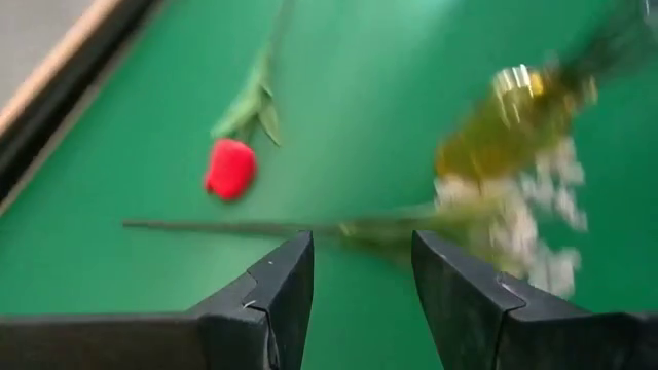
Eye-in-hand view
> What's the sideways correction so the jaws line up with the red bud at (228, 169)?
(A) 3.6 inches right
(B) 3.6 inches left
B
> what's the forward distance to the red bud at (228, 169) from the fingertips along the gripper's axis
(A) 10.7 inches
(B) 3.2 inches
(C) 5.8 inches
C
